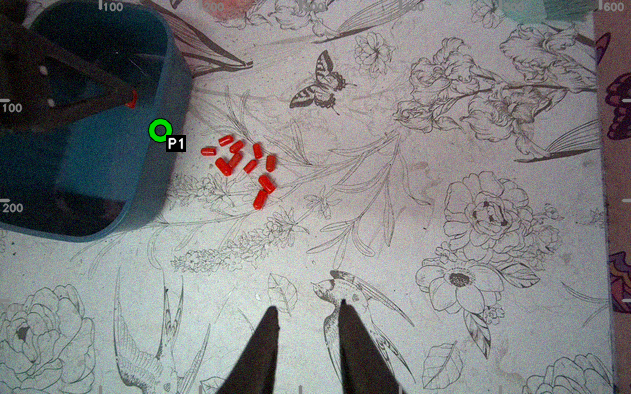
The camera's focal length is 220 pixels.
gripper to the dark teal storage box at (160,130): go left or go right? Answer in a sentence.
I'd say left.
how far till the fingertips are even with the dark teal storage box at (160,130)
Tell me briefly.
Approximately 18.1 cm.
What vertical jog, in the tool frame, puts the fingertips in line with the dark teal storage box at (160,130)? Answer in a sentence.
That's 3.7 cm up, gripper frame.
